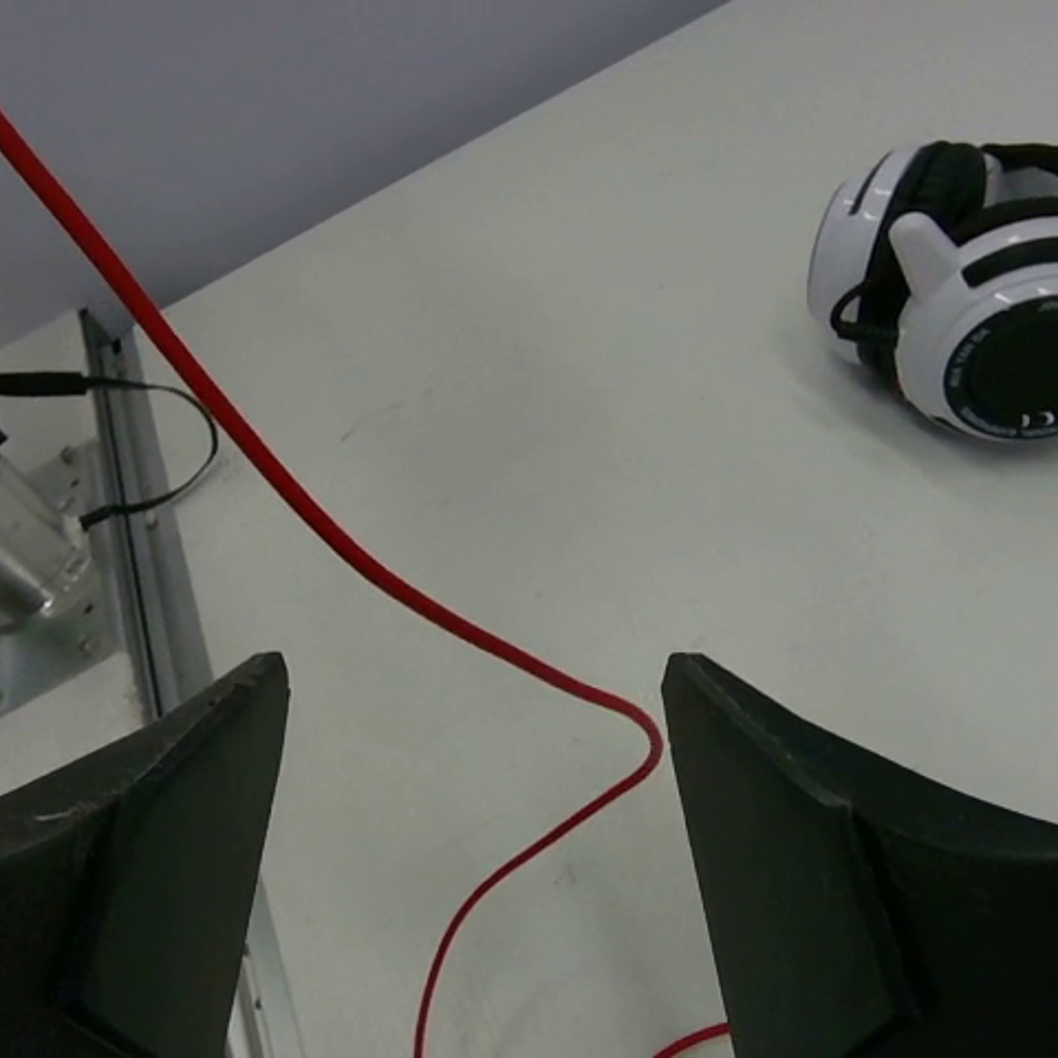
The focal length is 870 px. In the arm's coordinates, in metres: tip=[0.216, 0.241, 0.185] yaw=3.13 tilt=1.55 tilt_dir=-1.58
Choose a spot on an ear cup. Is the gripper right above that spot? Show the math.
Ear cup: pixel (942, 186)
Spot straight below the gripper: (657, 967)
Gap right in the picture ~ 0.168 m
Gap up in the picture ~ 0.255 m
Picture right, in the arm's axes = (cos(yaw), sin(yaw)) = (cos(3.13), sin(3.13)) = (-1.000, 0.012)
Picture up, in the arm's axes = (-sin(yaw), cos(yaw)) = (-0.012, -1.000)
Move = gap right * picture right + gap up * picture up = 0.168 * (-1.000, 0.012) + 0.255 * (-0.012, -1.000) = (-0.171, -0.253) m
Goal = tip + move = (0.216, 0.241) + (-0.171, -0.253) = (0.045, -0.012) m
Length of the move = sqrt((-0.171)**2 + (-0.253)**2) = 0.305 m
Lined up (within 0.02 m)? 0.305 >= 0.02, so no
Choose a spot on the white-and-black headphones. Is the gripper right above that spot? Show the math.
White-and-black headphones: pixel (1015, 318)
Spot straight below the gripper: (657, 967)
Gap right in the picture ~ 0.172 m
Gap up in the picture ~ 0.187 m
Picture right, in the arm's axes = (cos(yaw), sin(yaw)) = (cos(3.13), sin(3.13)) = (-1.000, 0.012)
Picture up, in the arm's axes = (-sin(yaw), cos(yaw)) = (-0.012, -1.000)
Move = gap right * picture right + gap up * picture up = 0.172 * (-1.000, 0.012) + 0.187 * (-0.012, -1.000) = (-0.174, -0.185) m
Goal = tip + move = (0.216, 0.241) + (-0.174, -0.185) = (0.042, 0.056) m
Length of the move = sqrt((-0.174)**2 + (-0.185)**2) = 0.254 m
Lined up (within 0.02 m)? 0.254 >= 0.02, so no
